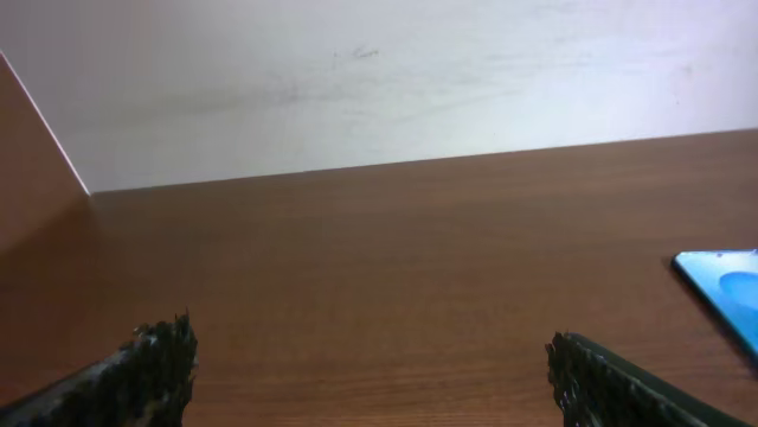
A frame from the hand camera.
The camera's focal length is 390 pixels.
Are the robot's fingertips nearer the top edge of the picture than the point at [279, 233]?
No.

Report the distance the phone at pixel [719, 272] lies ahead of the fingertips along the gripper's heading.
Roughly 19.7 centimeters.

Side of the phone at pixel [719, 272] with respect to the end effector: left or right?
Hmm, right.

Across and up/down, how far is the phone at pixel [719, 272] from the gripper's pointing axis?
It's 28.7 centimeters to the right and 11.3 centimeters down in the gripper's frame.

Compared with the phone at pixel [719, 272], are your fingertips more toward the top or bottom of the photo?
The fingertips are closer to the bottom edge than the phone at pixel [719, 272].

